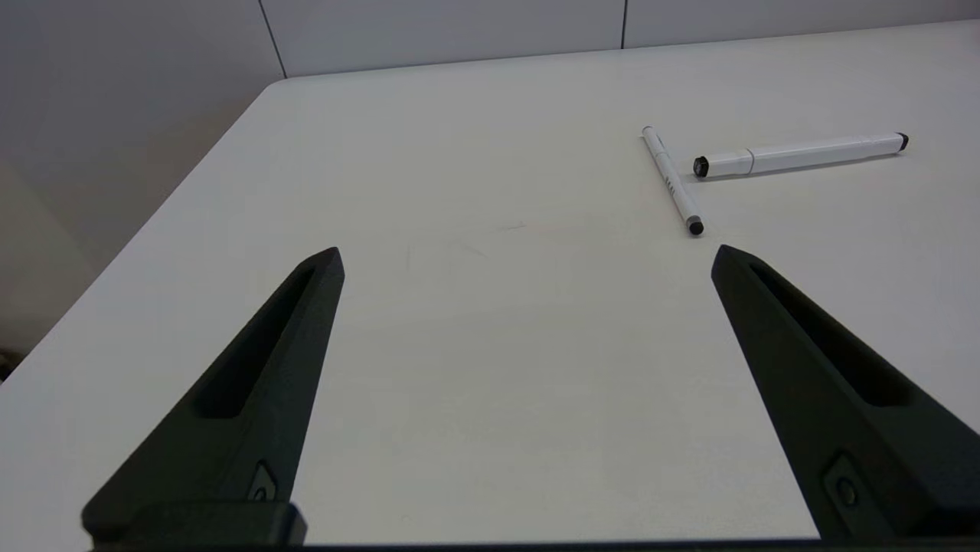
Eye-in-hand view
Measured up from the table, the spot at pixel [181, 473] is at 13.0 cm.
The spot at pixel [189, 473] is 13.0 cm above the table.
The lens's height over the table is 18.8 cm.
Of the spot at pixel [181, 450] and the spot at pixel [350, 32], the spot at pixel [350, 32] is lower.
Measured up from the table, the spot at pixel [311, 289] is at 12.3 cm.
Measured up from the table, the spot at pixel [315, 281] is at 12.3 cm.
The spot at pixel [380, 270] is 0.0 cm above the table.
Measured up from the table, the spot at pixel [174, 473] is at 13.0 cm.
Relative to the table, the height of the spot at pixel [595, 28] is 2.5 cm.
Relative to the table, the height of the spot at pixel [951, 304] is 0.0 cm.
